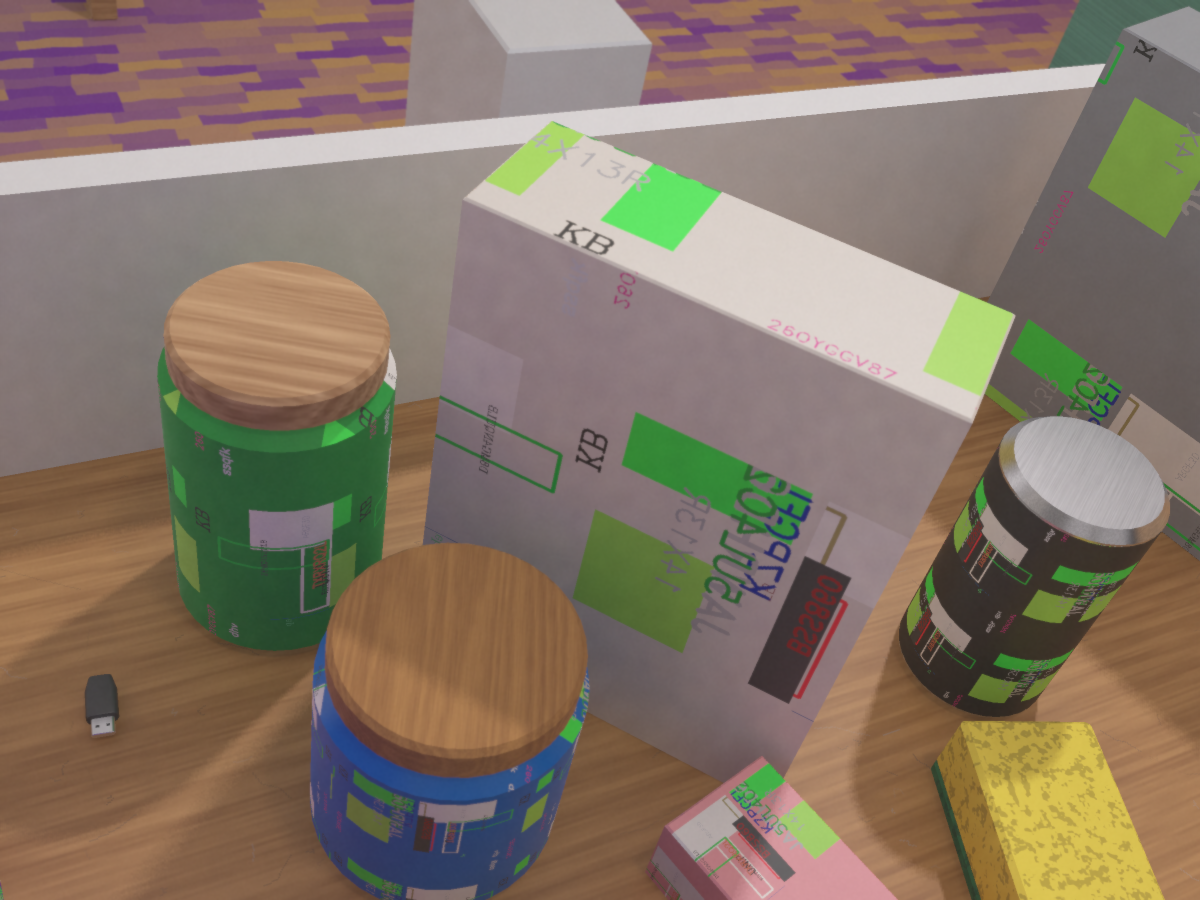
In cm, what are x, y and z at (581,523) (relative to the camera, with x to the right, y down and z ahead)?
(-0.6, 2.6, 44.0)

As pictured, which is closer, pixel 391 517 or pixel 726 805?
pixel 726 805

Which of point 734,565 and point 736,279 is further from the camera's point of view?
point 734,565

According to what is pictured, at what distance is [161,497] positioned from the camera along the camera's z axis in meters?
0.546

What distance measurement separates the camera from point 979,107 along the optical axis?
63.8 cm

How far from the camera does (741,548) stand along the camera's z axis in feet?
1.354

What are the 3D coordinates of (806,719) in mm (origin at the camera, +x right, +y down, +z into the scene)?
(73, 96, 450)

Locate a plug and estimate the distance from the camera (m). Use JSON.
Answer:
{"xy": [101, 705], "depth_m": 0.465}

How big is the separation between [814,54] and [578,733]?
233.7cm

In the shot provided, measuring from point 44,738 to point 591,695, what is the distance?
0.663 feet

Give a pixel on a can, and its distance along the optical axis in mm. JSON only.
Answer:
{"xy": [1031, 564], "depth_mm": 472}

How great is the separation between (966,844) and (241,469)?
0.994 ft

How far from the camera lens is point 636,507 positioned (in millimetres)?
423

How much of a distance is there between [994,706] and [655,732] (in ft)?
0.483

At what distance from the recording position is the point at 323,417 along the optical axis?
1.371 feet

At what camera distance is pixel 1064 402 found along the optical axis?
0.657 meters

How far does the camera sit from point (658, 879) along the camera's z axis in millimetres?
457

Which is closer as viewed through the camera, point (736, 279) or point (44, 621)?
point (736, 279)

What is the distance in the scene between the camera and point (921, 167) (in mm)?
651
